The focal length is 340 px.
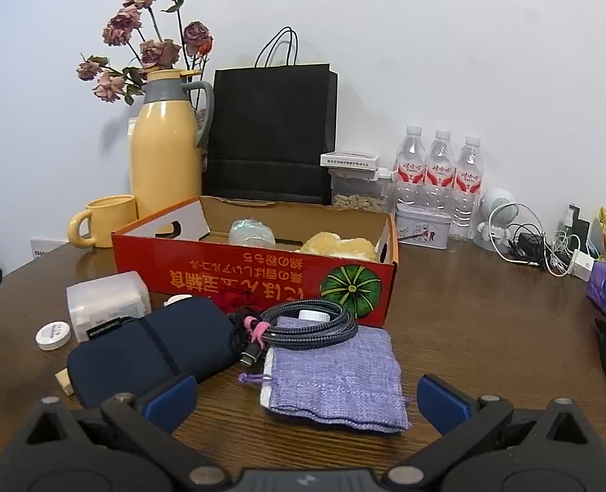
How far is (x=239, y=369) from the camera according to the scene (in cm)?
26.1

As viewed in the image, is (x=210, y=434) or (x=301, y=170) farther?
(x=301, y=170)

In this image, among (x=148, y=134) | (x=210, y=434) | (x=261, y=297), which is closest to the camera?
(x=210, y=434)

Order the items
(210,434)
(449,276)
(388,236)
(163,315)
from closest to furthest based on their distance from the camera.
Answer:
(210,434)
(163,315)
(388,236)
(449,276)

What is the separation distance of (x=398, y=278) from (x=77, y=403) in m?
0.412

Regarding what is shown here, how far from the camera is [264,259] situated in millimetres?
331

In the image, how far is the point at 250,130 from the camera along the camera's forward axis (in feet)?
2.172

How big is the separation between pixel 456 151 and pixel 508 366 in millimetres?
529

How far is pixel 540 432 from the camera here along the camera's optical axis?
0.187 ft

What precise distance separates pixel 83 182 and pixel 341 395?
1.110 m

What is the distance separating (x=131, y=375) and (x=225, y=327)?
9.1 centimetres

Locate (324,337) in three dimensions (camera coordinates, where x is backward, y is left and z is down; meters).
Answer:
(-0.253, -0.017, 0.070)

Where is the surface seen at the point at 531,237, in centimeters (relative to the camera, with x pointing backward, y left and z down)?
(-61.8, -49.5, -3.7)

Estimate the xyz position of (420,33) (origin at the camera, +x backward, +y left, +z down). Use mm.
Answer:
(-606, -249, -480)

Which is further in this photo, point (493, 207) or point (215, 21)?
point (215, 21)

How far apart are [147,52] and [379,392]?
69.4 cm

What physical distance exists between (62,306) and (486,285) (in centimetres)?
59.0

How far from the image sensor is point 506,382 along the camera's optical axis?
25.1 centimetres

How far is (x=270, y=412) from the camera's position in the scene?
0.717ft

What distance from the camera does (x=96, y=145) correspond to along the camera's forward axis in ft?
2.925

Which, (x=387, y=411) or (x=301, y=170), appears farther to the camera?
(x=301, y=170)

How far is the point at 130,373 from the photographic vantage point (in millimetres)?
203

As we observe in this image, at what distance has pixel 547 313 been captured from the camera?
382mm
